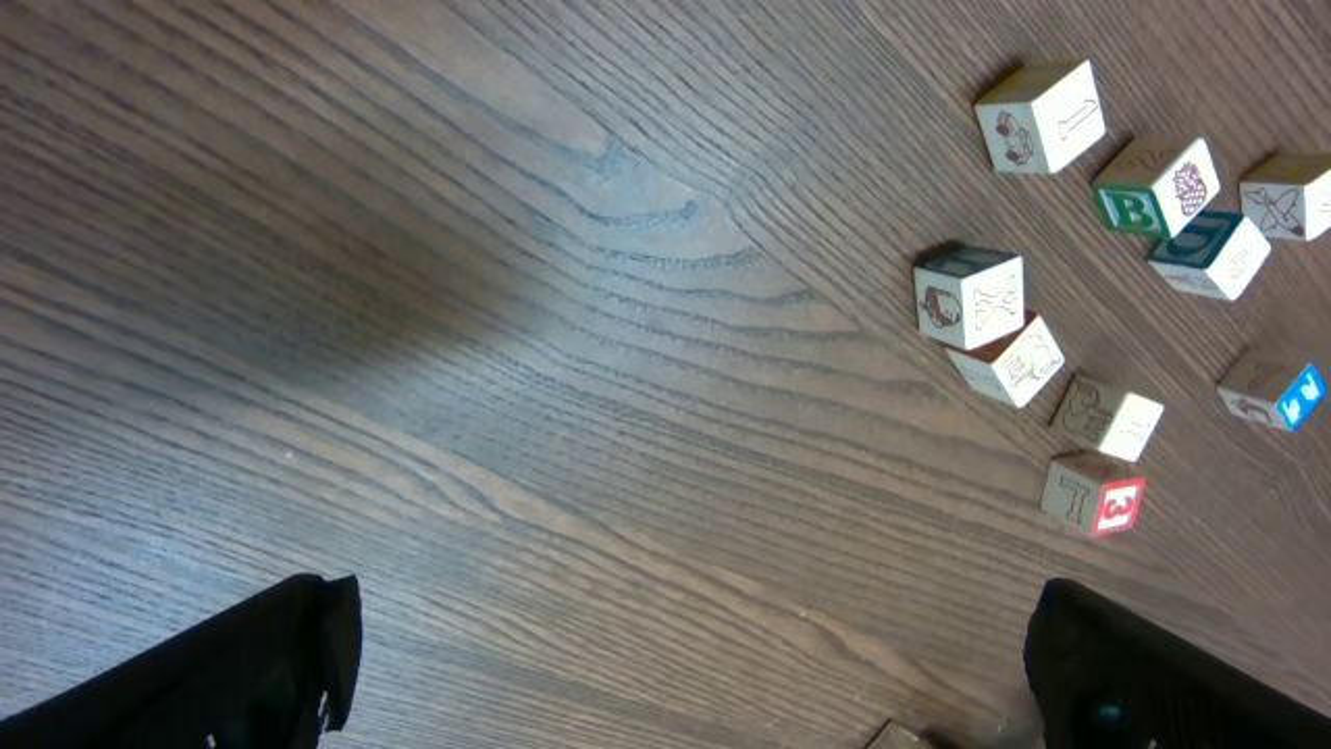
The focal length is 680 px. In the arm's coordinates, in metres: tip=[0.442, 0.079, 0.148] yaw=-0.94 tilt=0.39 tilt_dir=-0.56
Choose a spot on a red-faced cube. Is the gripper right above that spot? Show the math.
Red-faced cube: at (1092, 487)
Going straight down, the gripper lands at: (507, 344)
Gap right in the picture ≈ 0.273 m
Gap up in the picture ≈ -0.091 m
Picture right, in the arm's axes = (cos(yaw), sin(yaw)) = (cos(-0.94), sin(-0.94)) = (0.590, -0.808)
Picture up, in the arm's axes = (-sin(yaw), cos(yaw)) = (0.808, 0.590)
Move = gap right × picture right + gap up × picture up = 0.273 × (0.590, -0.808) + (-0.091) × (0.808, 0.590) = (0.088, -0.274) m
New position = tip + move = (0.442, 0.079) + (0.088, -0.274) = (0.530, -0.195) m
Length of the move = √(0.088² + (-0.274)²) = 0.288 m
Lined up (within 0.02 m)? 0.288 ≥ 0.02, so no
